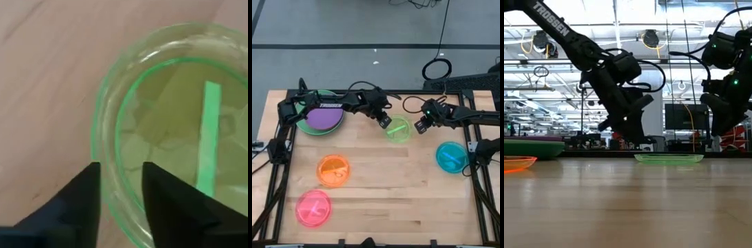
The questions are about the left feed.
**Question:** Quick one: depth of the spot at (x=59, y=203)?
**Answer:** Depth: 6.8cm.

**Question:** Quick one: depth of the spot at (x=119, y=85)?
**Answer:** Depth: 16.1cm.

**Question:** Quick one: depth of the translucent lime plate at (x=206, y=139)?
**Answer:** Depth: 17.2cm.

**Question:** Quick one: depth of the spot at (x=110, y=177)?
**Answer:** Depth: 14.7cm.

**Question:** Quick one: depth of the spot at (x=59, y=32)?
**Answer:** Depth: 15.6cm.

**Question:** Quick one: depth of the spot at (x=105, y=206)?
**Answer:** Depth: 14.2cm.

